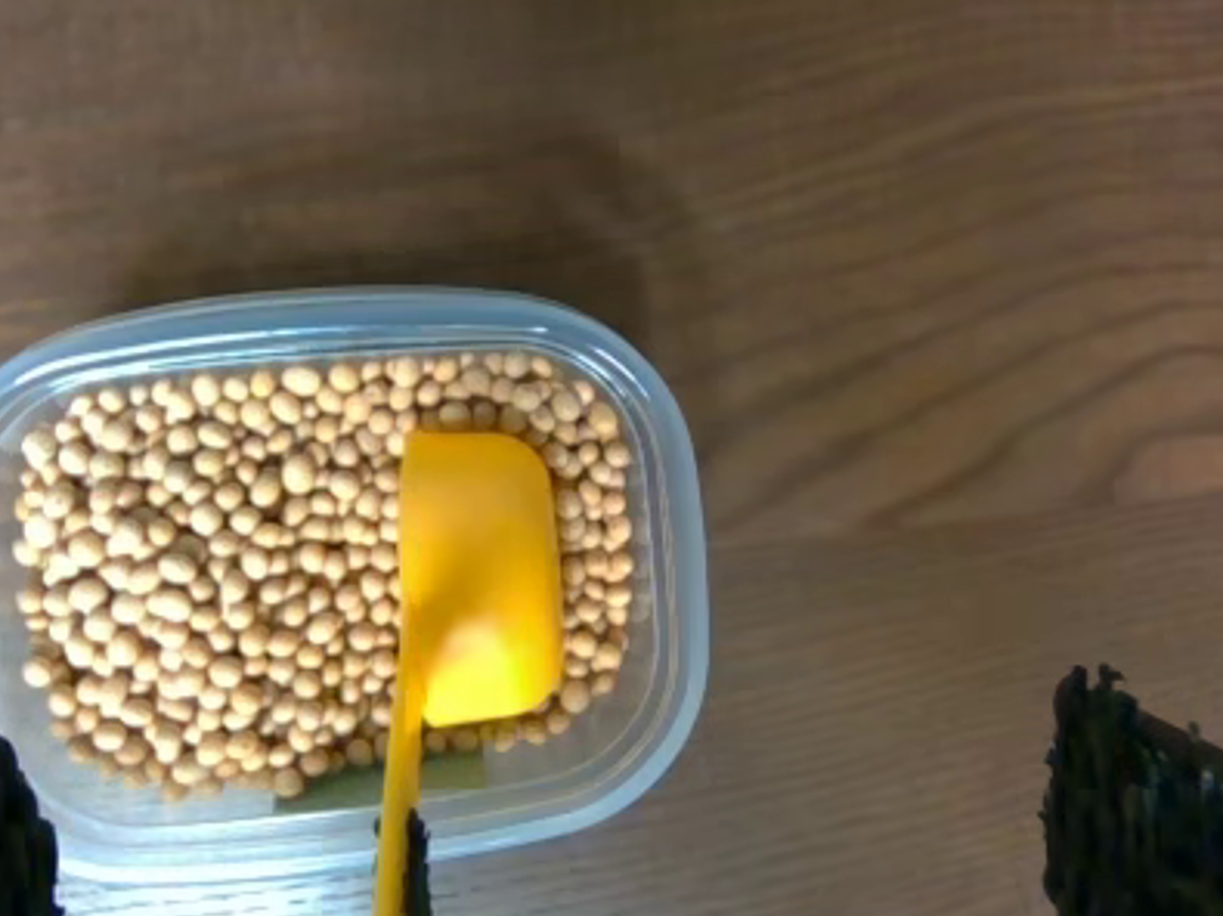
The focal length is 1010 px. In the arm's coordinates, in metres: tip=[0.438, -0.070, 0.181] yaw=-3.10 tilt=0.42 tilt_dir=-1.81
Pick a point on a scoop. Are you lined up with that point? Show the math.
Scoop: pixel (475, 499)
Spot straight below the gripper: (444, 606)
Error right in the picture ≈ 0.007 m
Error up in the picture ≈ 0.022 m
Picture right, in the arm's axes = (cos(yaw), sin(yaw)) = (cos(-3.10), sin(-3.10)) = (-0.999, -0.042)
Picture up, in the arm's axes = (-sin(yaw), cos(yaw)) = (0.042, -0.999)
Move = error right * picture right + error up * picture up = 0.007 * (-0.999, -0.042) + 0.022 * (0.042, -0.999) = (-0.006, -0.022) m
Target = tip + move = (0.438, -0.070) + (-0.006, -0.022) = (0.432, -0.092) m
Length of the move = sqrt((-0.006)^2 + (-0.022)^2) = 0.023 m
Lined up (within 0.02 m)? 0.023 >= 0.02, so no
